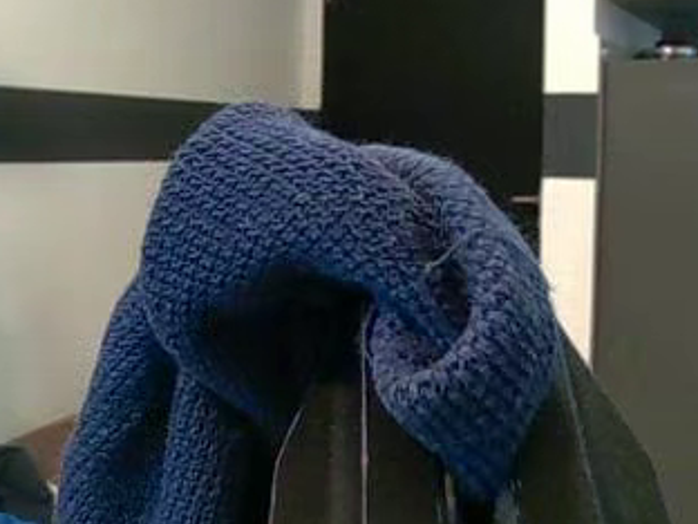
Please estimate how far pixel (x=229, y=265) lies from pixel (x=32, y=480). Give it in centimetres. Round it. 91
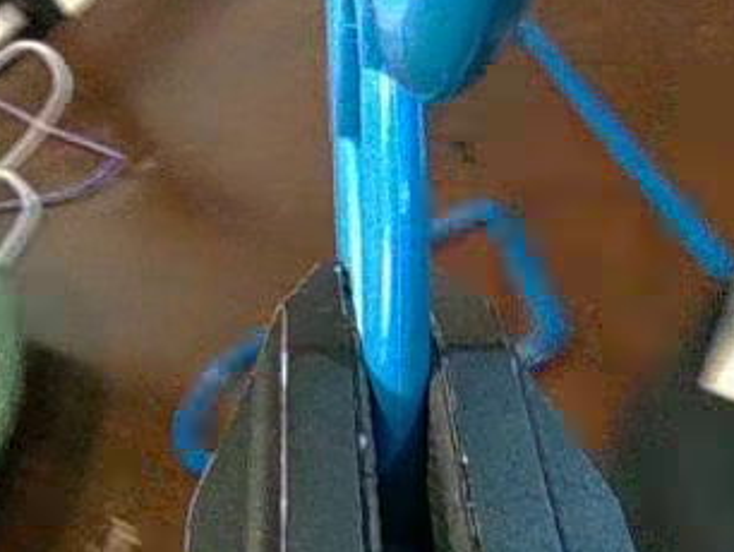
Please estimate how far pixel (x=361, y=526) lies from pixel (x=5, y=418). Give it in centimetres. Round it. 33
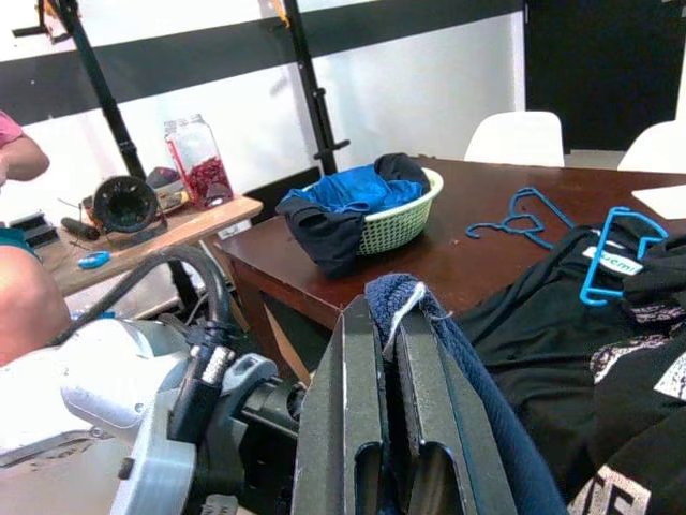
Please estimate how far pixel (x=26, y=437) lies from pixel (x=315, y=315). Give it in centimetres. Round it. 51
